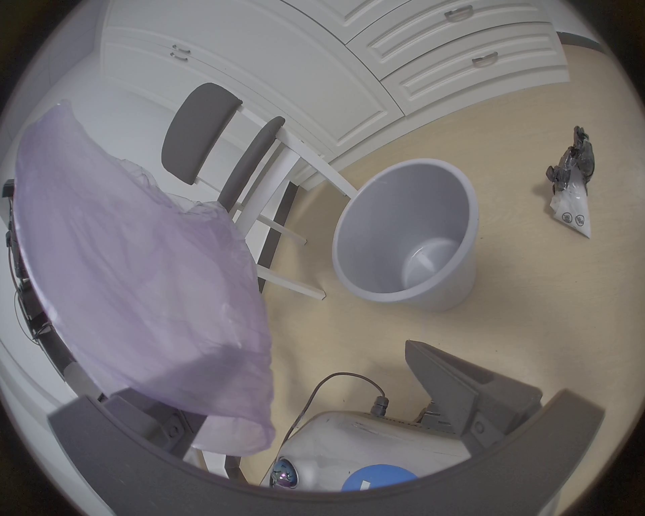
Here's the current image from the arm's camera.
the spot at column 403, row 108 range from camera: 21 inches.
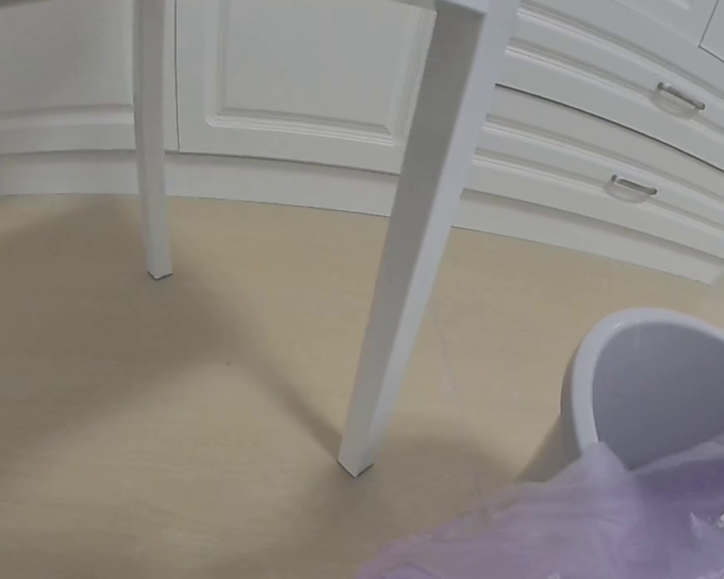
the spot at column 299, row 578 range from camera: 11 inches.
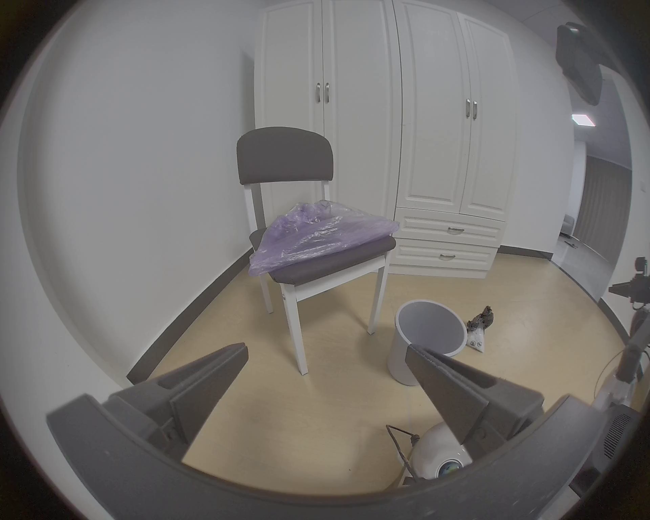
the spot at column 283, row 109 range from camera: 29 inches.
